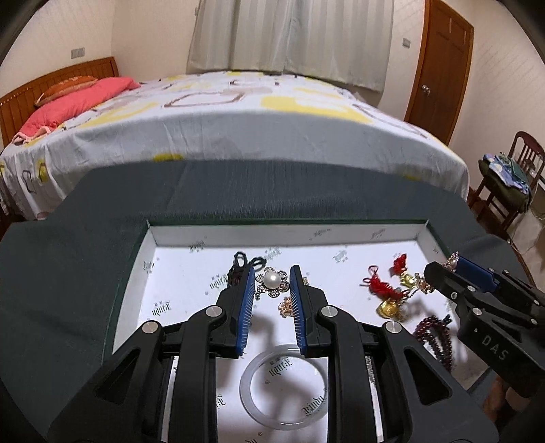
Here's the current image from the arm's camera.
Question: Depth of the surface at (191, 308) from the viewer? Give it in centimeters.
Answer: It's roughly 15.7 cm from the lens.

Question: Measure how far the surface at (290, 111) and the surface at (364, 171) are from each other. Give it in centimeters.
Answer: 19.6 cm or so.

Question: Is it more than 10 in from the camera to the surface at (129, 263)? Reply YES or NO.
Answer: NO.

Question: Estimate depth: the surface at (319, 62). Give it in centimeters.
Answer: Maybe 128.6 cm.

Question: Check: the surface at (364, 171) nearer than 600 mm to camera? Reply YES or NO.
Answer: YES.

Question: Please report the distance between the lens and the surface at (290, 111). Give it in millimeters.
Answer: I'd say 379 mm.

